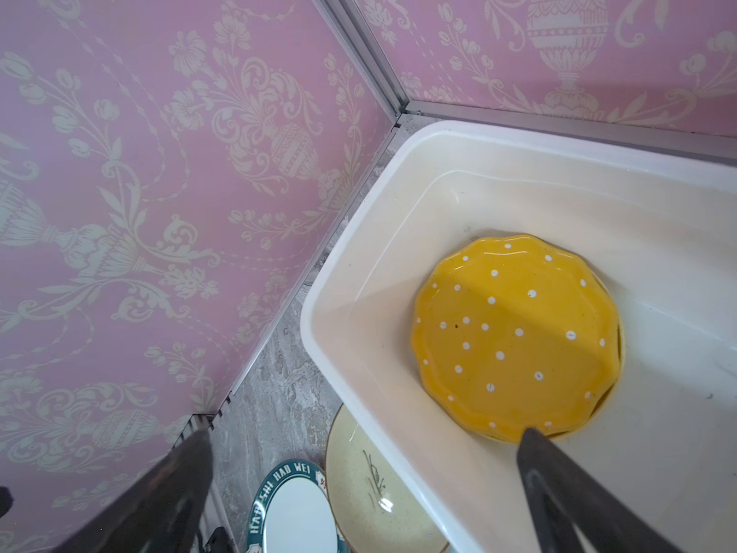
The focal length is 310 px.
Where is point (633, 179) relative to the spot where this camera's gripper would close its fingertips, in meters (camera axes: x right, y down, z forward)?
(0.153, -0.100, 0.082)

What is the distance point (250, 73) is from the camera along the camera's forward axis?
0.454 metres

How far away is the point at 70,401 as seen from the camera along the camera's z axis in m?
0.483

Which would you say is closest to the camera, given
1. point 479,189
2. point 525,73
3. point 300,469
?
point 479,189

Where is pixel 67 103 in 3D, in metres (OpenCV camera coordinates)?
(-0.349, -0.188, 0.349)

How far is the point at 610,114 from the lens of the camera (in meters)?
0.377

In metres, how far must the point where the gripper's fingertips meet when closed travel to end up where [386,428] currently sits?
0.132

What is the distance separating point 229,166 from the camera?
48.9 cm

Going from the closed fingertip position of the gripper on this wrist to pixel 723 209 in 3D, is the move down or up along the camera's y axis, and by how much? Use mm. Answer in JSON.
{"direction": "up", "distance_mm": 79}

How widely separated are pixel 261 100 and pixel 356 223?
319 millimetres

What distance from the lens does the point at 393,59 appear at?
1.775ft

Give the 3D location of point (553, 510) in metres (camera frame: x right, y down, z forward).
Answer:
(0.048, 0.056, 0.082)

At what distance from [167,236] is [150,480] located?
1.600 feet

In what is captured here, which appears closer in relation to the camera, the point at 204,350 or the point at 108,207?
the point at 108,207

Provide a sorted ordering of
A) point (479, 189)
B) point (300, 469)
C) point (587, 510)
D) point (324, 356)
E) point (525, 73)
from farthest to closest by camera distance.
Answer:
1. point (300, 469)
2. point (525, 73)
3. point (479, 189)
4. point (324, 356)
5. point (587, 510)

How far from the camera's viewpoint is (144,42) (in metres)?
0.367

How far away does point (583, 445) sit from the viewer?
0.945ft

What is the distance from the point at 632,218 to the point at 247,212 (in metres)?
0.513

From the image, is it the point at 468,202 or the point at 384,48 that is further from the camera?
the point at 384,48

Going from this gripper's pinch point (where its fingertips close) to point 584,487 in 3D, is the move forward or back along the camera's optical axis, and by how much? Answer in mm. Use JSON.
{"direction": "back", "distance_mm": 23}

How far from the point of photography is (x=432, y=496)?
18.5 cm

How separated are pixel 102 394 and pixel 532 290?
0.660 m

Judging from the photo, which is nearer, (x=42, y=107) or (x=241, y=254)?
(x=42, y=107)

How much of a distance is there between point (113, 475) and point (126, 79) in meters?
0.640

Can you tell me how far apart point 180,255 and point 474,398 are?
0.472 meters

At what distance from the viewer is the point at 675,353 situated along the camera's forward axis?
27.3 centimetres

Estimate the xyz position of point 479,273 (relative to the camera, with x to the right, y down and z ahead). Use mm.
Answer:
(128, -3, 361)
